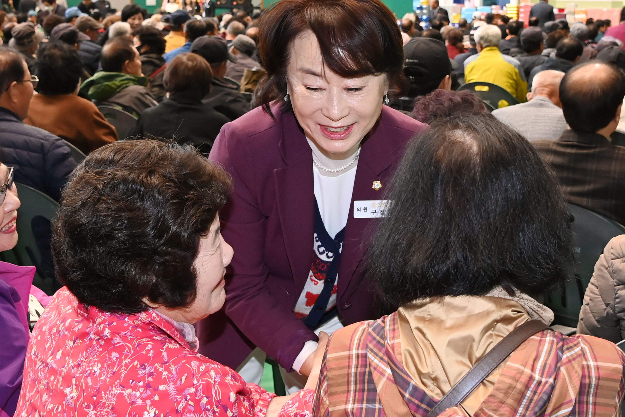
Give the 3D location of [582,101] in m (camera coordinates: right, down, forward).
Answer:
(0.92, -0.36, 2.84)

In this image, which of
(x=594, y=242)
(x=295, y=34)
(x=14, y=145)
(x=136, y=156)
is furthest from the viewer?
(x=14, y=145)

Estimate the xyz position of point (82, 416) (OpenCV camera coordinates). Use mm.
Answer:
(-332, 302, 1290)

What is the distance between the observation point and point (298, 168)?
181cm

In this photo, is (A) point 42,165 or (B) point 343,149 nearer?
(B) point 343,149

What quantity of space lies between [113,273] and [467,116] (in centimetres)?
58

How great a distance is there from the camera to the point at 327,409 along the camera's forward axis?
115cm

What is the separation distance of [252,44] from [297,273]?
5024 mm

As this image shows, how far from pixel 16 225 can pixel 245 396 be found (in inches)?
58.8

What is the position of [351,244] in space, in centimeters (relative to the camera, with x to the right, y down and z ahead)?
(8, 8, 183)

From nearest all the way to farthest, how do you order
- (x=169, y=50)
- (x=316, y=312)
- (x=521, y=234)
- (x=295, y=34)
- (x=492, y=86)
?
(x=521, y=234)
(x=295, y=34)
(x=316, y=312)
(x=492, y=86)
(x=169, y=50)

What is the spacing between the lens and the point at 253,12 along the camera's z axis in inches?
707

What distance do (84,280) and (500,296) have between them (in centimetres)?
63

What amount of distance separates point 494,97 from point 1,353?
4.35 metres

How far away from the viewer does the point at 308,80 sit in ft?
5.47

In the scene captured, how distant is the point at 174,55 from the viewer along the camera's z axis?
6.69 m

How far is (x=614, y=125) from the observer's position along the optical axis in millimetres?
2948

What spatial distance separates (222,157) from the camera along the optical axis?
1.84 meters

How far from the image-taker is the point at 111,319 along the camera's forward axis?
52.5 inches

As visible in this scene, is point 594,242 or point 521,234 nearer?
point 521,234

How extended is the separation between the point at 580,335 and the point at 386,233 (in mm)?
296

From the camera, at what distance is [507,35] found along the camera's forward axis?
9757 mm

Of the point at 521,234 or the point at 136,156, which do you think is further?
the point at 136,156
